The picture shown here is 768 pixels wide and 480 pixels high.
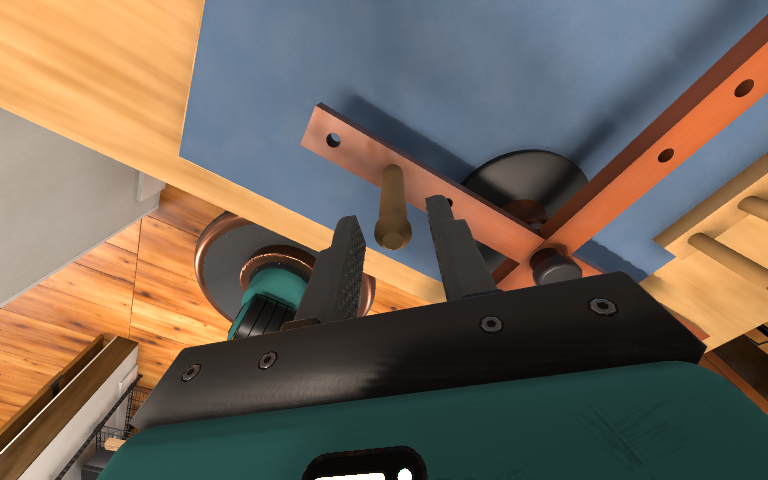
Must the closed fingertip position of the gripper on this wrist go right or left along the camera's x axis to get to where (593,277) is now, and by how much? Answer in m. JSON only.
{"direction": "right", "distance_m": 0.039}

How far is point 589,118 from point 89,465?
292.6 cm

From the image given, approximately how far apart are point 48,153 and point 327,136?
0.924 m

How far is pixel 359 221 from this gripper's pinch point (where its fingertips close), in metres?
0.178

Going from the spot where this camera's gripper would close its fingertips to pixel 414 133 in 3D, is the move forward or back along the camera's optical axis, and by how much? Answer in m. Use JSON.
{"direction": "forward", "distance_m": 0.120}

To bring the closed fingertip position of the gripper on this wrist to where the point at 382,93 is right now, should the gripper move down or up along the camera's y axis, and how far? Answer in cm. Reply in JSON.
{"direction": "up", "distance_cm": 12.3}

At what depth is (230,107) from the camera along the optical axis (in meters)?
0.264

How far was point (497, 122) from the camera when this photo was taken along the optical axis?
0.265 meters

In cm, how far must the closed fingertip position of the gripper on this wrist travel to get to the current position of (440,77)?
16.9

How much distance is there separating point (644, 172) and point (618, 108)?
0.087 metres

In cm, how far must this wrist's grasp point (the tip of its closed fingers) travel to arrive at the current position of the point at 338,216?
18.2

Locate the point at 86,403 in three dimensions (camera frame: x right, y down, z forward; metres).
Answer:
(-1.600, 0.879, 1.508)

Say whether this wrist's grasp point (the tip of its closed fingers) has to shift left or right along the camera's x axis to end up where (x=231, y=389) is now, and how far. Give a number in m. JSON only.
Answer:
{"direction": "left", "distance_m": 0.039}

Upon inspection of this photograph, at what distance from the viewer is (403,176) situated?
8.14 inches

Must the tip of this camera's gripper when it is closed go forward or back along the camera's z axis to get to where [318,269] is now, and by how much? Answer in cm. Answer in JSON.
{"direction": "back", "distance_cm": 3.8}

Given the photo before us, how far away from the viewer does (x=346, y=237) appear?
0.131 m

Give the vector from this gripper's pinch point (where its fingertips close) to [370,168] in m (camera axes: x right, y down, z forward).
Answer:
(-0.016, -0.044, 0.060)

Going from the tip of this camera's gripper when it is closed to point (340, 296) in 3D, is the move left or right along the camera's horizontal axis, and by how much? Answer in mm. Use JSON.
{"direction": "left", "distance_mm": 21}

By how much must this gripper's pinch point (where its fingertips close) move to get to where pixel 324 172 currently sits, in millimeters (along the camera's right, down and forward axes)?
(-68, -61, 144)

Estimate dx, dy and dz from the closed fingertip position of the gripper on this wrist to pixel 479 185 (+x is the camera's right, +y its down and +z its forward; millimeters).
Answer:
(92, -46, 135)
